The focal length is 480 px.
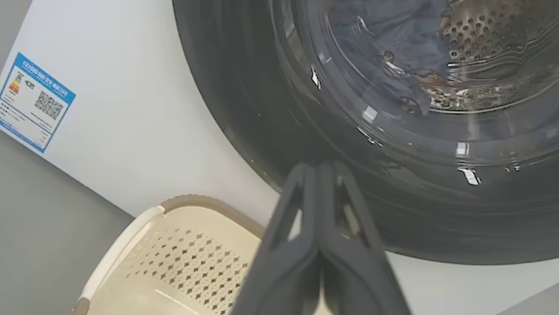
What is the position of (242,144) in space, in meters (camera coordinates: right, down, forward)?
(-0.033, -0.012, 0.451)

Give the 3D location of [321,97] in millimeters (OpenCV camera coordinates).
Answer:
(40, -56, 443)

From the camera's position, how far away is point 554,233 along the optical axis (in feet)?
1.355

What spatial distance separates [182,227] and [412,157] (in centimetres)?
25.4

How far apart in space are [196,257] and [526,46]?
41.5 centimetres

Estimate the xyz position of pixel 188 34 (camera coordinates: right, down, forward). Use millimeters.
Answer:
(-74, -102, 401)

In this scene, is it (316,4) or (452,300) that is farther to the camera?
(452,300)

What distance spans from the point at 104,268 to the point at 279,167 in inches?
6.51

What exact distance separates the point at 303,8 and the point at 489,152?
0.225 metres

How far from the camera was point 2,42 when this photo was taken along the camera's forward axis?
0.664 metres

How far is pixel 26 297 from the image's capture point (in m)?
0.501

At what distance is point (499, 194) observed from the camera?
42.7 centimetres

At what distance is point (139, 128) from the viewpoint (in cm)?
51.2

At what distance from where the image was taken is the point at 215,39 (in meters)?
0.399

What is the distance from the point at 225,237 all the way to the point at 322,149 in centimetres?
17.2

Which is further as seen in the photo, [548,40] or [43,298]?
[43,298]

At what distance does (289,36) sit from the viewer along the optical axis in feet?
1.349

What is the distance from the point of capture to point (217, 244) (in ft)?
1.815

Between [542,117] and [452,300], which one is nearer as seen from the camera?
[542,117]

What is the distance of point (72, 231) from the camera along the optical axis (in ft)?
1.864

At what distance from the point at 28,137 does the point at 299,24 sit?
13.36 inches
